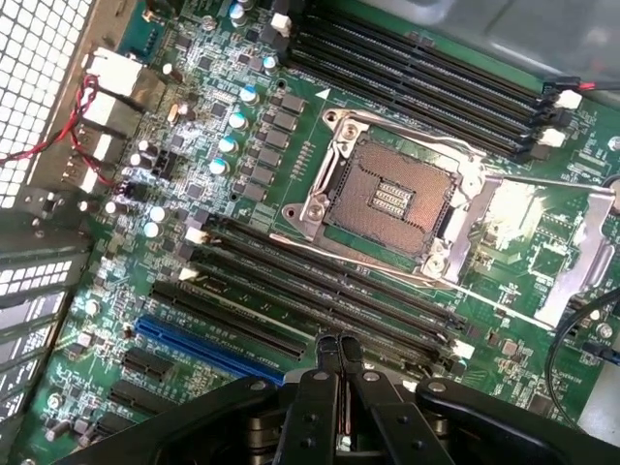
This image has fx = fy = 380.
* **the point at x=42, y=288 observed depth:** 18.4 cm
* **d(the point at x=393, y=247, the point at x=42, y=288):** 17.8 cm
* **est. distance the point at x=112, y=406 to the point at x=189, y=150:** 15.1 cm
* **the point at x=219, y=21 / the point at x=417, y=55 distance:** 10.8 cm
* **the point at x=417, y=55 distance from lens:** 20.0 cm
